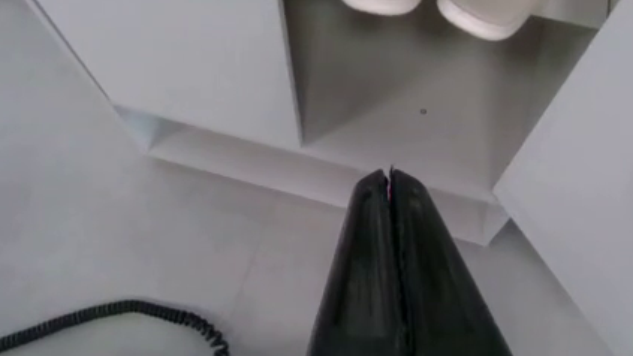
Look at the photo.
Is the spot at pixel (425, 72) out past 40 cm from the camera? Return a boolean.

True

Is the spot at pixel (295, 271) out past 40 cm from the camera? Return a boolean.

True

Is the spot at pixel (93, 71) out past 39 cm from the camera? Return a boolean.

True

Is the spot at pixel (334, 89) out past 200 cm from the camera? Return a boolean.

False

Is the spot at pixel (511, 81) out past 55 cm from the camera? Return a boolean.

True

